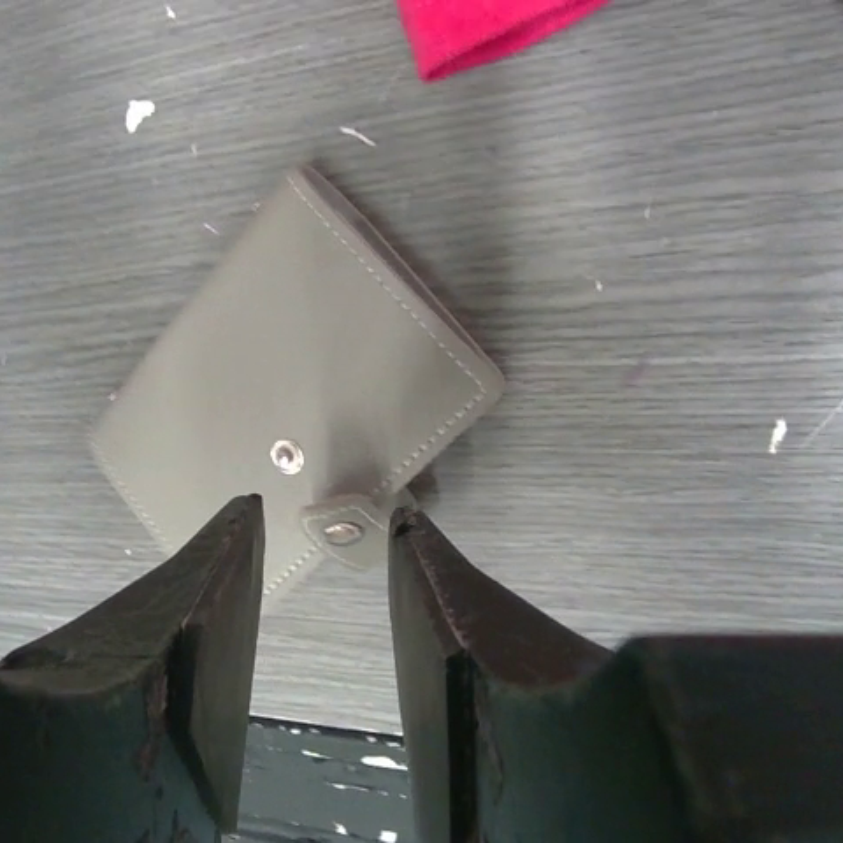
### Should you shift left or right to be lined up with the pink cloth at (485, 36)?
right

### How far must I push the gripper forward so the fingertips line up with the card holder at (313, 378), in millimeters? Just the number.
48

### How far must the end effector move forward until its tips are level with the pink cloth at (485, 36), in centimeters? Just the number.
8.2

